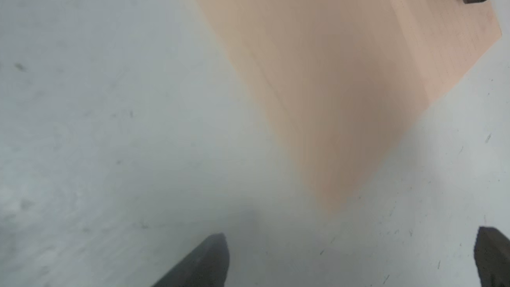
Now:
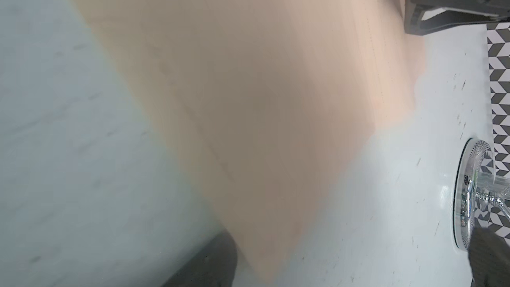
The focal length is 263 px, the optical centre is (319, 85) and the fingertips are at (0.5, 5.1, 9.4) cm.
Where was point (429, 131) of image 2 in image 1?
[498, 107]
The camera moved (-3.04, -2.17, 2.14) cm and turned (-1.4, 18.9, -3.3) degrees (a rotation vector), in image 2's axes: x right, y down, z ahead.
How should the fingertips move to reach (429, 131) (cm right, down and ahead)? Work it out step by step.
Match in image 1: (498, 107)
Lens distortion: small
With the camera's turn undone = (498, 107) rotated by (1.4, -18.9, 3.3) degrees = (390, 104)
Shift in x = 390 - 429 = -39 px
Pixels from centre = 390 - 319 = 71 px
Depth = (focal length * move right - pixels from centre * move ahead) / shift = (263 * (-3.04) - 71 * 2.14) / (-39) = (-799.52 - 151.94) / (-39) = -951.46 / (-39) = 24.4 cm
Right of the camera ~ 10.2 cm
Down from the camera ~ 4.0 cm
From the fingertips = (right, down, depth) - fingertips = (10.2, 4.0, 24.4) - (0.5, 5.1, 9.4) = (9.7, -1.1, 15.0) cm
Would closing now pinch that exact spot? no
